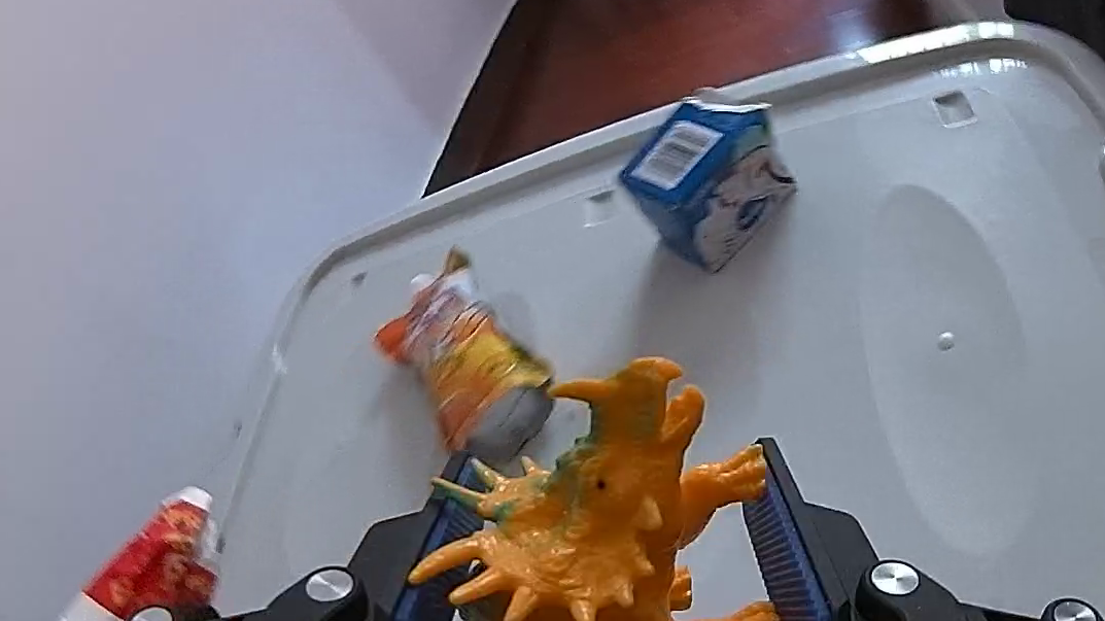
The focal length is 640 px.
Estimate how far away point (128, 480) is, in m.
0.532
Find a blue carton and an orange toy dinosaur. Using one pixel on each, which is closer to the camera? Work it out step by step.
Blue carton: pixel (709, 176), depth ~ 30.5 cm
Orange toy dinosaur: pixel (577, 590), depth ~ 8.7 cm
Comparison: 8.7 < 30.5
Closer: orange toy dinosaur
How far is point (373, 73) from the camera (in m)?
1.073
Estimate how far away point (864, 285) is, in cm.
28.4
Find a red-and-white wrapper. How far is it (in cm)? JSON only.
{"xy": [165, 566], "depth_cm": 17.6}
